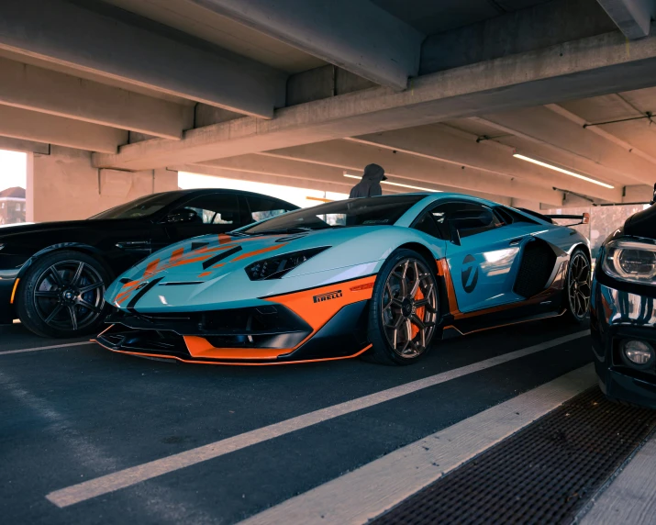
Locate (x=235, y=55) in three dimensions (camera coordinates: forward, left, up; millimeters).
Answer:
(9820, 1627, 3632)

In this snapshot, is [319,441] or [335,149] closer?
[319,441]

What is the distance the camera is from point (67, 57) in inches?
306

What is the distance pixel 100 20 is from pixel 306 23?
333 centimetres

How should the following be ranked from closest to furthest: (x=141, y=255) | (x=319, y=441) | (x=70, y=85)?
(x=319, y=441)
(x=141, y=255)
(x=70, y=85)

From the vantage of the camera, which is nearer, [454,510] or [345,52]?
[454,510]

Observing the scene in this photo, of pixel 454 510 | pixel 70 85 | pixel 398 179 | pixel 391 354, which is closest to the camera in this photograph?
pixel 454 510

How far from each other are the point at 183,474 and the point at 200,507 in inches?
9.3

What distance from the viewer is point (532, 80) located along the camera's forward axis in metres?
7.34

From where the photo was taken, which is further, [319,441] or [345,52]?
[345,52]

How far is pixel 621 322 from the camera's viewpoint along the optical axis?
217cm

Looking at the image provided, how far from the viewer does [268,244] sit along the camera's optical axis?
3258 millimetres

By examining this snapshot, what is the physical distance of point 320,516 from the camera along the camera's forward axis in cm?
153

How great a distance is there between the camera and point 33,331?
4.12 m

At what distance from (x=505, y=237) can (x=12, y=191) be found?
24816mm

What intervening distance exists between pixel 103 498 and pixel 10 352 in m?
2.48

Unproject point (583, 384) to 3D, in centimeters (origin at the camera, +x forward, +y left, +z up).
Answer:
(299, -137, -65)

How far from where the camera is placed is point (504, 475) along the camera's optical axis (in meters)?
1.83

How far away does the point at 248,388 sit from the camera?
9.24ft

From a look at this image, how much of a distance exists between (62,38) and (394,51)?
4593 mm

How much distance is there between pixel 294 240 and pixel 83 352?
1.62 metres

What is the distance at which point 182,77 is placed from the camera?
900cm

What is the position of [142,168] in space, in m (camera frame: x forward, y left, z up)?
(16.20, 5.37, 2.72)
